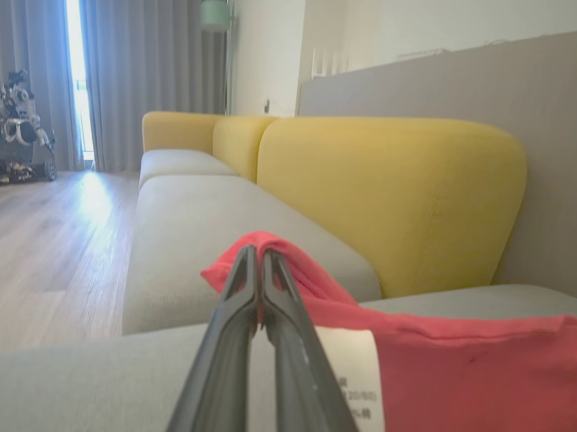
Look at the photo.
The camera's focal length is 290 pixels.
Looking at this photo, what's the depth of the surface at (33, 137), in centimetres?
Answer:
Approximately 245.4 centimetres.
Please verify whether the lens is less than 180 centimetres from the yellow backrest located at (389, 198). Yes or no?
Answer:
Yes.
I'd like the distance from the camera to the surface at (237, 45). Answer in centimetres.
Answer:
Approximately 295.2 centimetres.
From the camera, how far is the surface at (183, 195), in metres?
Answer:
Approximately 1.064 metres.
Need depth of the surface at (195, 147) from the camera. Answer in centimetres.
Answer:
Approximately 266.2 centimetres.
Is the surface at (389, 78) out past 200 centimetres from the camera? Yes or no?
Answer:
No.
